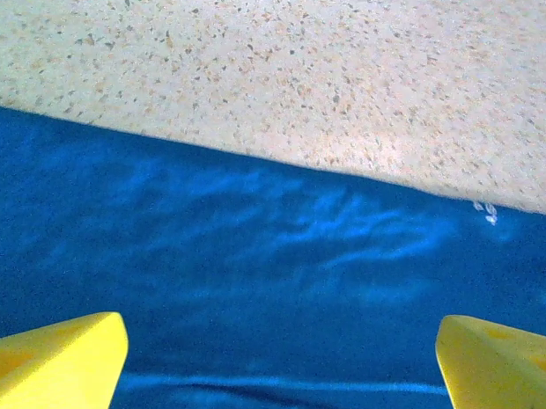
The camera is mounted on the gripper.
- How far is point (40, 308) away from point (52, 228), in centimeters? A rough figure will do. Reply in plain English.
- It comes to 4 cm.
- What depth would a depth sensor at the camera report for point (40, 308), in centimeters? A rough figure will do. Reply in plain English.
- Around 17 cm.
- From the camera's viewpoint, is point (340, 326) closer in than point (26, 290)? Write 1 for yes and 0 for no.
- 0
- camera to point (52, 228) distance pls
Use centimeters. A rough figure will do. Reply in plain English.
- I'd estimate 18 cm.
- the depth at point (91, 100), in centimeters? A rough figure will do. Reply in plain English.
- It's about 18 cm away.
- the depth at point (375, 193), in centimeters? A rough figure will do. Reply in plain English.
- Close to 21 cm.
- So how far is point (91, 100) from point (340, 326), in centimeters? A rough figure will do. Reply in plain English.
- That's roughly 19 cm.
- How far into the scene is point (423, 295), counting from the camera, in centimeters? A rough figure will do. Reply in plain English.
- The depth is 22 cm.
